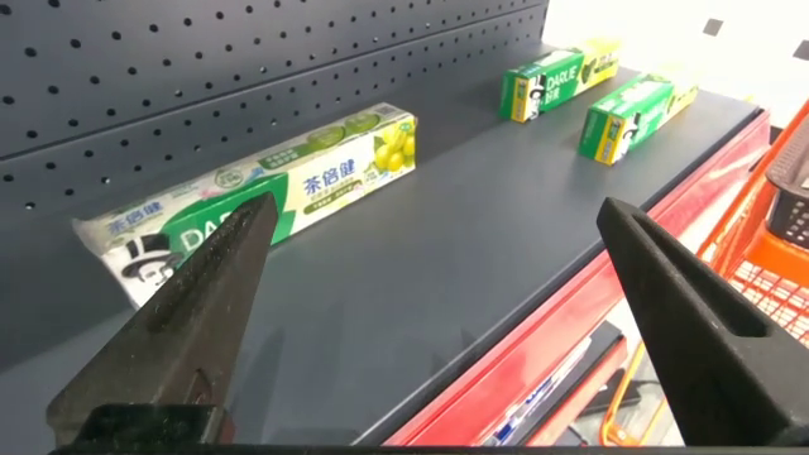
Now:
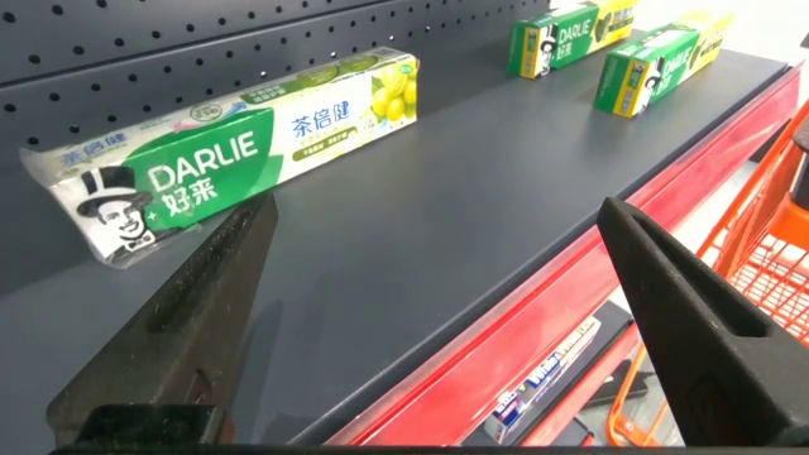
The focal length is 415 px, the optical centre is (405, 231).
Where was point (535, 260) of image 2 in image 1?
[518, 311]
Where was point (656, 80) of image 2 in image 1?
[634, 131]
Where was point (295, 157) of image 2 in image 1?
[306, 211]
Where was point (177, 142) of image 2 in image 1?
[206, 209]
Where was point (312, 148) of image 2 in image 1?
[321, 202]
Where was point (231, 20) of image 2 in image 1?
[245, 76]
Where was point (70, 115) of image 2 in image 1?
[102, 169]
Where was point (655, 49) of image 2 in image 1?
[632, 104]
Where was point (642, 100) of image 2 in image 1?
[621, 149]
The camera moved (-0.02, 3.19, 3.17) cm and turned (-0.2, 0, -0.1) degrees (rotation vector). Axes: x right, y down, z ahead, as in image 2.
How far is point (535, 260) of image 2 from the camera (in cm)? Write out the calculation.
Same point in image 1: (518, 311)
Lens distortion: small
Corrected for the turn = (518, 311) rotated by (0.2, 0, 0.1) degrees = (518, 310)
Parallax in y = 310 - 260 = 50 px
Pixels from centre = 310 - 231 = 79 px
Depth = (focal length * move down - pixels from centre * move ahead) / parallax = (415 * 3.19 - 79 * 3.17) / 50 = (1323.85 - 250.43) / 50 = 1073.42 / 50 = 21.5 cm
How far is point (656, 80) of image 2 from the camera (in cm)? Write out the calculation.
Same point in image 1: (634, 131)
Lens distortion: small
Corrected for the turn = (634, 131) rotated by (0.2, 0, 0.1) degrees = (634, 130)
Parallax in y = 130 - 80 = 50 px
Pixels from centre = 130 - 231 = -101 px
Depth = (focal length * move down - pixels from centre * move ahead) / parallax = (415 * 3.19 - (-101) * 3.17) / 50 = (1323.85 - (-320.17)) / 50 = 1644.02 / 50 = 32.9 cm
